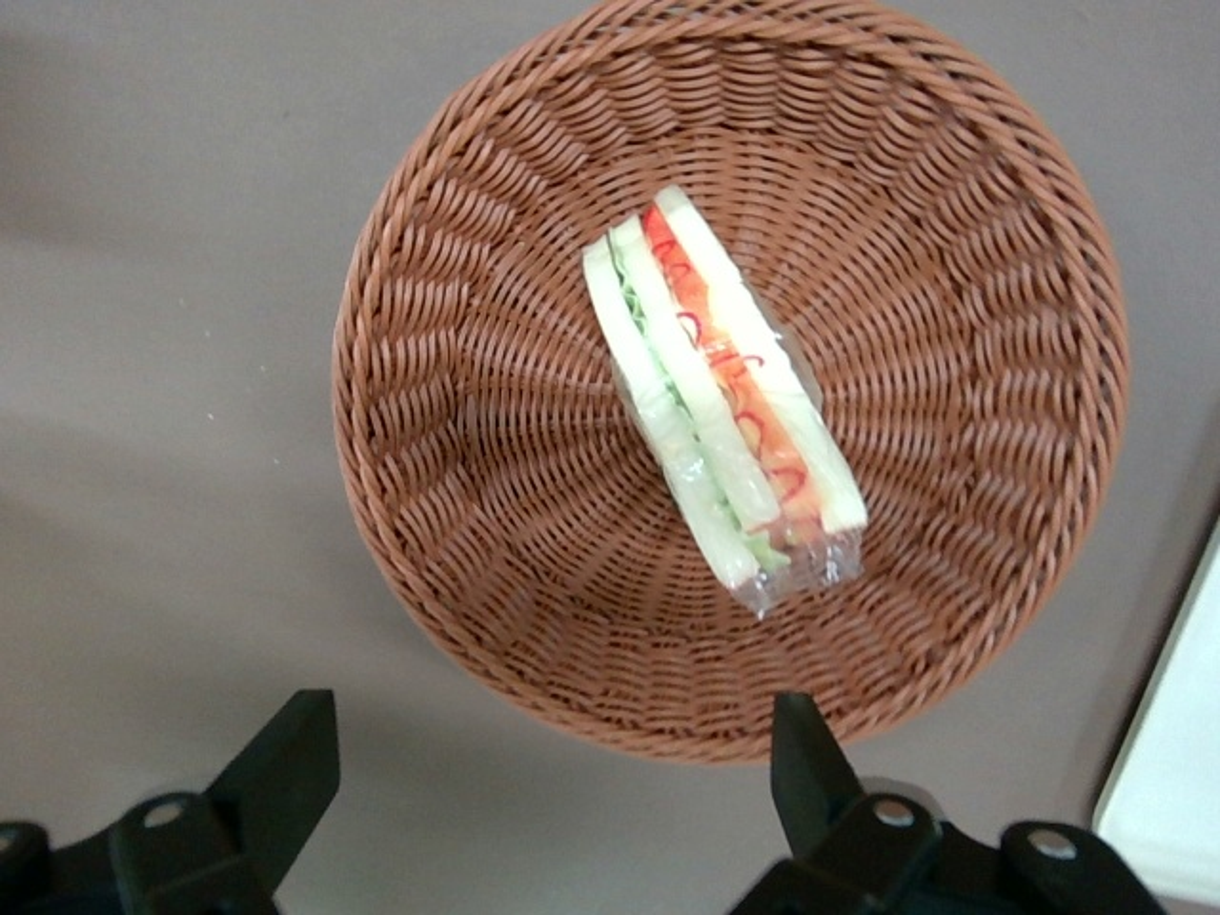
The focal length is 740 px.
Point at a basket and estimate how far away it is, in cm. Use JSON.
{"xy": [479, 572], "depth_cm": 32.4}
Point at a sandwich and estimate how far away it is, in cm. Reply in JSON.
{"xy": [723, 393], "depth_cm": 21.5}
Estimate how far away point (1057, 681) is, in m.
0.350
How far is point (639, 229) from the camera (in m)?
0.240
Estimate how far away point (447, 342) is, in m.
0.311
